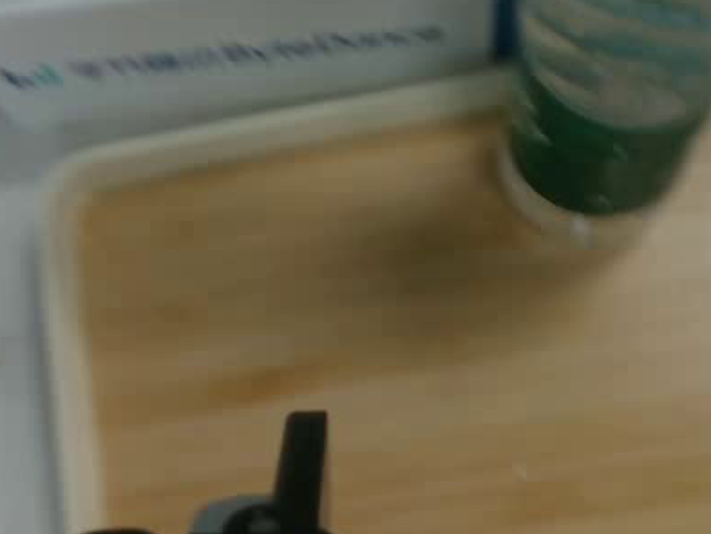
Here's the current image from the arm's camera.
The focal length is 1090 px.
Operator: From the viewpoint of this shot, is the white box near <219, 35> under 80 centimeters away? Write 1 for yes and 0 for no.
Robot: 1
